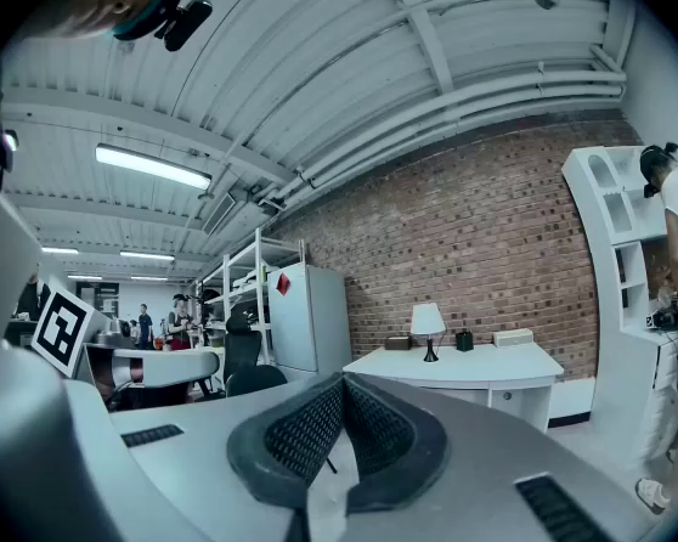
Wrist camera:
Query: If you stretched a string from point (425,233) straight to point (357,225), how long would it be?
Result: 2.2ft
Query: Let me know the depth of point (174,250).
Result: 11.7ft
Query: How far into the scene is point (357,225), counting from the camera?
Result: 6.0ft
Query: What is the depth value of point (472,328)?
Result: 3.7ft
Query: Distance of point (216,142) from camera < 10ft? Return a boolean.
Result: true
Query: Which is closer: point (501,182), point (218,235)?
Result: point (501,182)
Query: Tell me the distance from the camera to point (425,233).
Result: 4.7ft
